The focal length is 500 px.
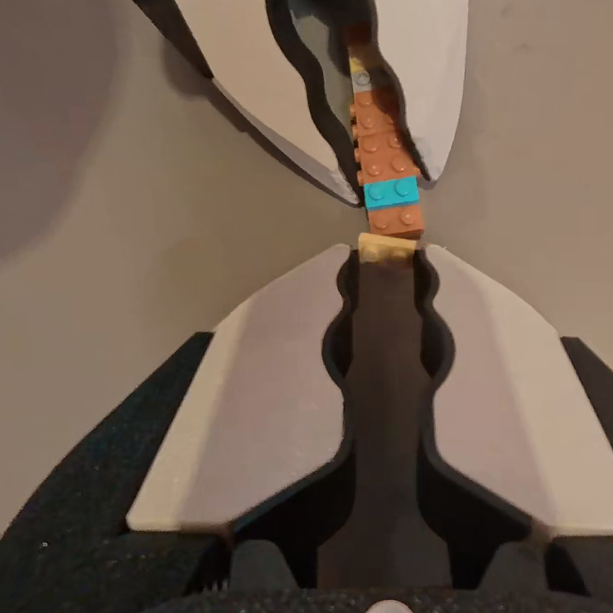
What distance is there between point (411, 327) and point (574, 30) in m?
0.118

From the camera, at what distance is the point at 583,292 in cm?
14.3

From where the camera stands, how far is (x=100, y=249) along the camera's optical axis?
191 millimetres

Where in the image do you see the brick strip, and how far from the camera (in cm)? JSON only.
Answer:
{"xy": [389, 169], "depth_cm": 14.9}

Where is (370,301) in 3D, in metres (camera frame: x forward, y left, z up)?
(0.161, -0.023, 0.002)

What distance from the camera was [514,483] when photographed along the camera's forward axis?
0.066m

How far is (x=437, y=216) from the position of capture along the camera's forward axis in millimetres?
160

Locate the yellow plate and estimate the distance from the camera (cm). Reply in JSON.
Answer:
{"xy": [386, 248], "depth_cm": 13.6}

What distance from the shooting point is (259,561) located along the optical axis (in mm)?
61

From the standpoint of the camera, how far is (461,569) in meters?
0.140

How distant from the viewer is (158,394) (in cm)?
8.7

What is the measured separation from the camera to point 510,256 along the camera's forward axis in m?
0.151

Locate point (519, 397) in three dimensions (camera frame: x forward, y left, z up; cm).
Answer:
(7.8, -3.6, -1.5)
